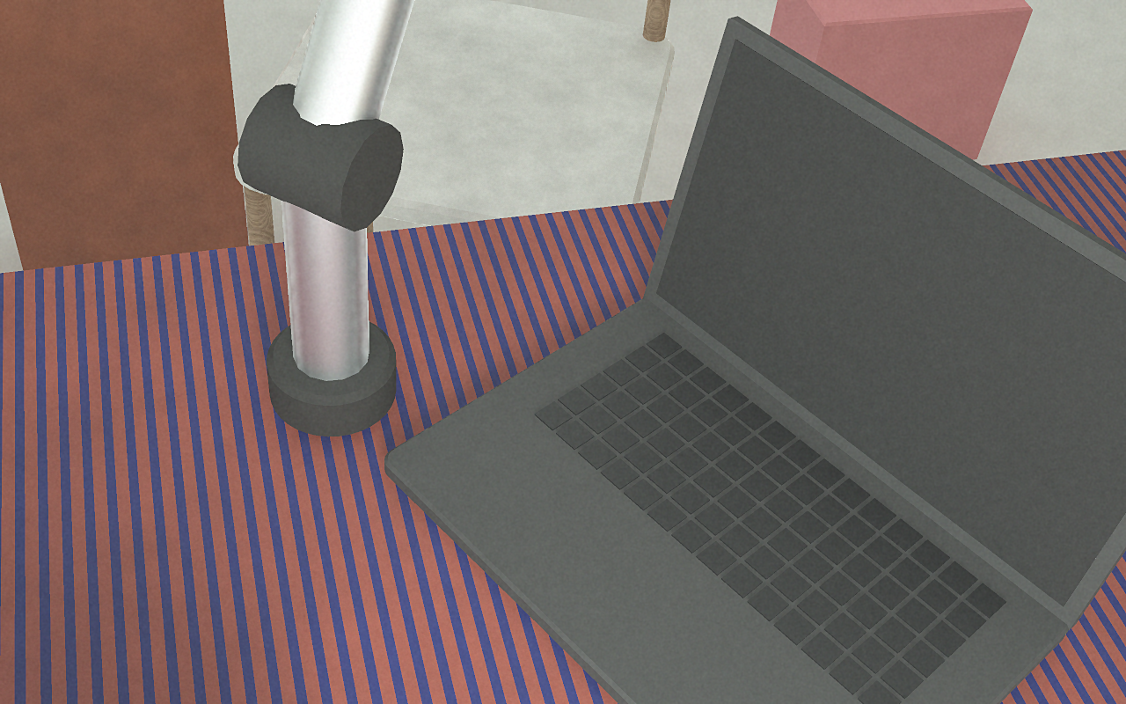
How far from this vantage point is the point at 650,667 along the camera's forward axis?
707 millimetres

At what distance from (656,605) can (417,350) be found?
0.236m

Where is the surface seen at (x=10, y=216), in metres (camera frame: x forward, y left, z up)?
(1.809, 0.724, 0.178)

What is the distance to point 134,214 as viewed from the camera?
1.859m

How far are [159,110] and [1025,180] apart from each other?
1131 millimetres

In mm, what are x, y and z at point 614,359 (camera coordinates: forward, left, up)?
(859, -32, -5)

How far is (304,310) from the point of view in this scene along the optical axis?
758 millimetres

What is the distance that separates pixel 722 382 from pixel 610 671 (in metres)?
0.219

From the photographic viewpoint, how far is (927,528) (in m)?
0.786

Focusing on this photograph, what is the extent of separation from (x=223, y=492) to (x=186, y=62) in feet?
3.520

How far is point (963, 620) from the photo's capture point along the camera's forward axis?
74.3 centimetres

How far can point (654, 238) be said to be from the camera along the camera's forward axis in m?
0.961

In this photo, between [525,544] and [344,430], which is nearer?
[525,544]

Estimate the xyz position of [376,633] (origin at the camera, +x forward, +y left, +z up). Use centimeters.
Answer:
(72.1, 9.8, -14.7)

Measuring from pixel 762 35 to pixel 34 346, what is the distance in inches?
18.56

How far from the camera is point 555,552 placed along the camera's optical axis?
2.469 ft

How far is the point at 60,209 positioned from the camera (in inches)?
71.77

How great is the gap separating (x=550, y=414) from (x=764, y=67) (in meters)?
0.235

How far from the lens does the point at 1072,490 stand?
28.25 inches
